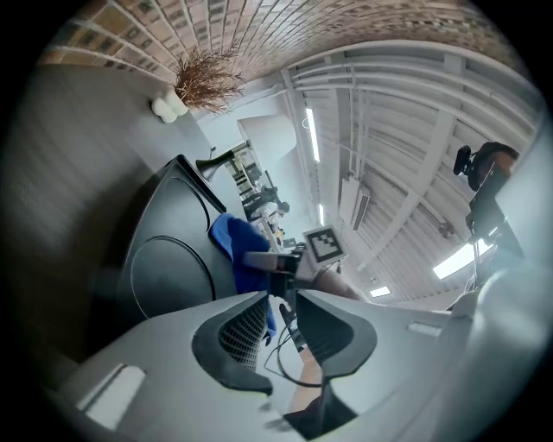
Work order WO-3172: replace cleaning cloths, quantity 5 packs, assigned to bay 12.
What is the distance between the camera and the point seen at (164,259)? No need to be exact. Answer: about 3 inches
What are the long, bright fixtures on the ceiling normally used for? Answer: Lighting the room.
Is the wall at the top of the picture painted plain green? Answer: No, it's brick.
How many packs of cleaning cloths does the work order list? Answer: 5 packs
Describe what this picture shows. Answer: A fisheye view from a gripper shows its dark jaws near a blue cloth on a black panel with ring markings, with a brick wall, dried twigs and a white beamed ceiling with bright lights around it.
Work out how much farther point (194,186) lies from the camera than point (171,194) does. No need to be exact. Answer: about 2 inches
